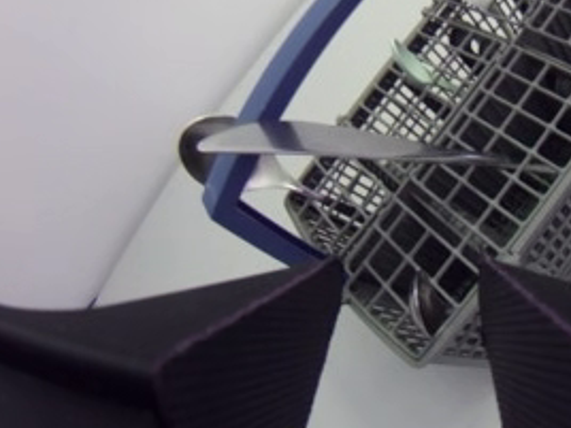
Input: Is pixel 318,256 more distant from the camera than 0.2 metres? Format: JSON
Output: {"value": true}
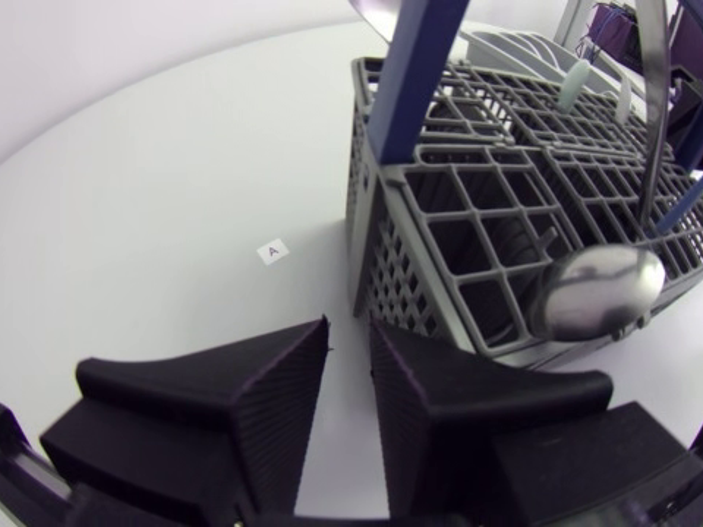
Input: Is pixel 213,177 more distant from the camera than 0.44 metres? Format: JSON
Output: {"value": false}
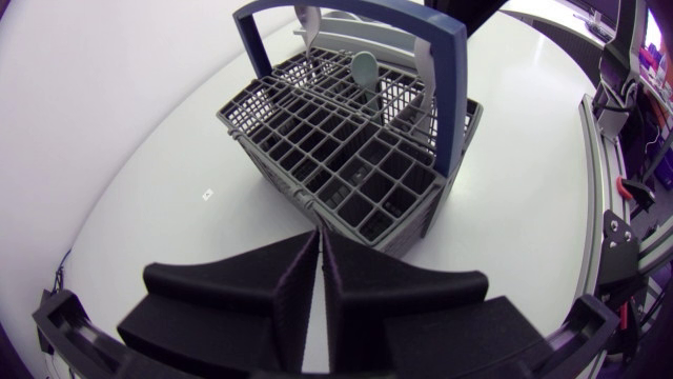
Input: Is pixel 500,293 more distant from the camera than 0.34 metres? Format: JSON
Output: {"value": false}
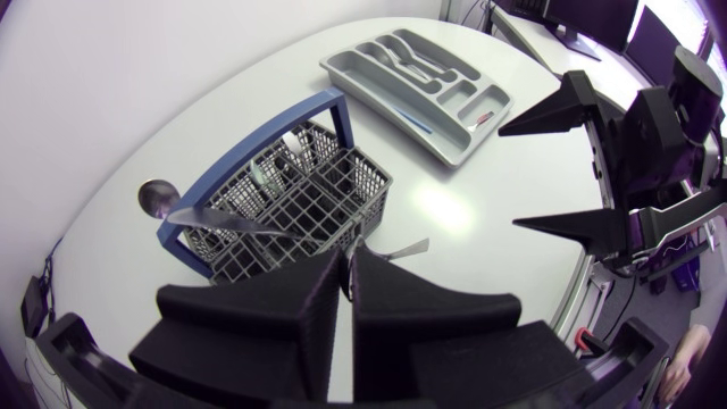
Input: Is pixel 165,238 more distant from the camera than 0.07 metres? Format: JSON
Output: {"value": true}
